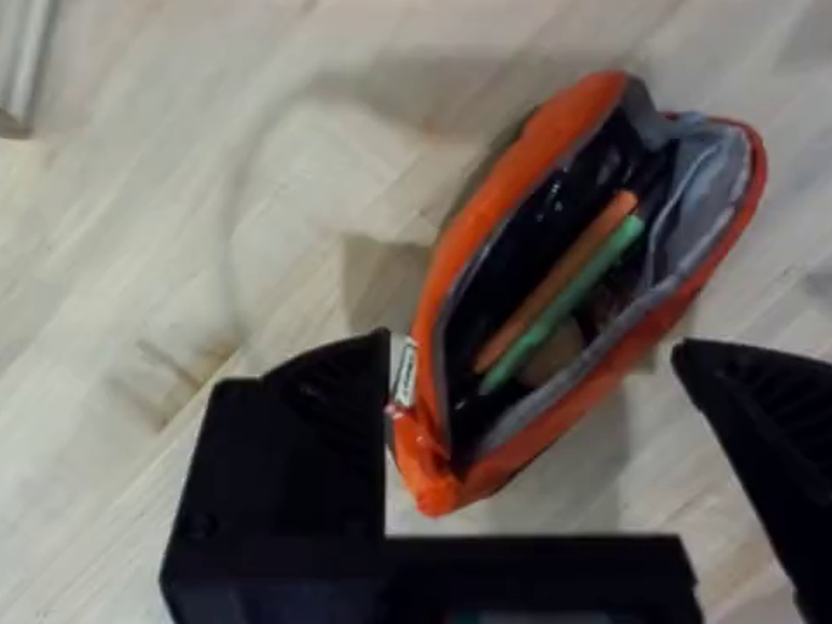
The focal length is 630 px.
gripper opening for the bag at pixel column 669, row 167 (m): 0.10
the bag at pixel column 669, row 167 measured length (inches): 9
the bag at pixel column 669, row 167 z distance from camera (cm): 30
